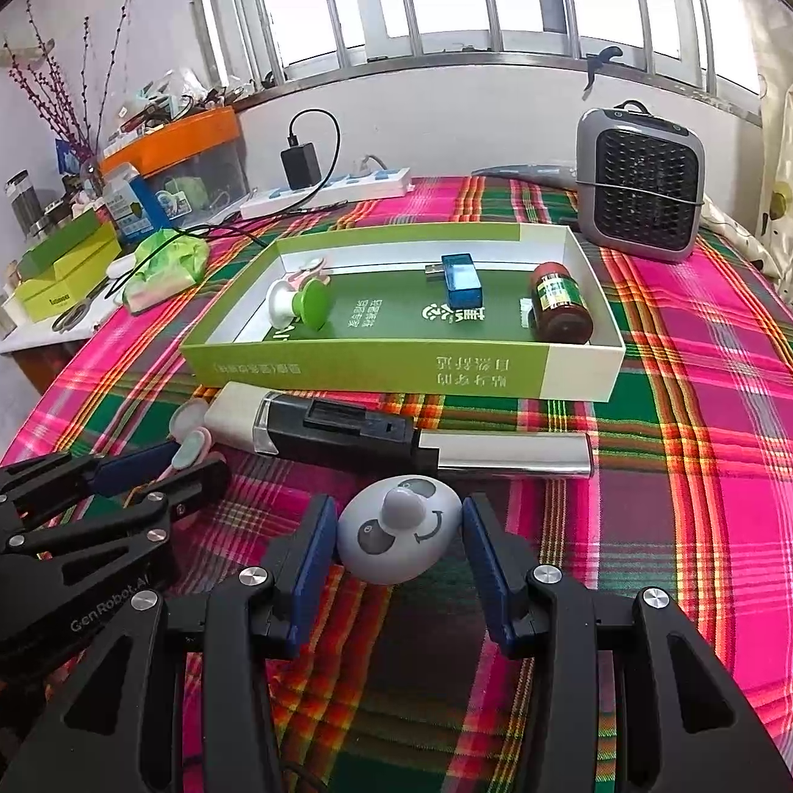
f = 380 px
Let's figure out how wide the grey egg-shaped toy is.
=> 4.2 cm
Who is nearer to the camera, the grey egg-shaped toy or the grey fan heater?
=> the grey egg-shaped toy
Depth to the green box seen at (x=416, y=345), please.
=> 16.4 cm
